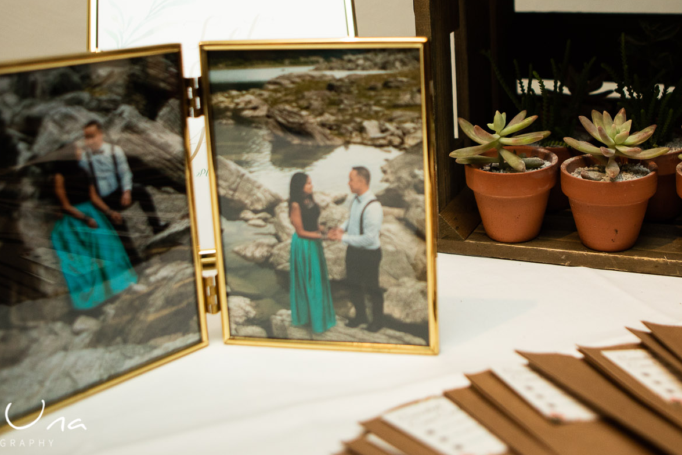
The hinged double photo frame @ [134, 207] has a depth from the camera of 546 millimeters.
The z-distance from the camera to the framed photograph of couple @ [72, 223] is 522 millimeters.
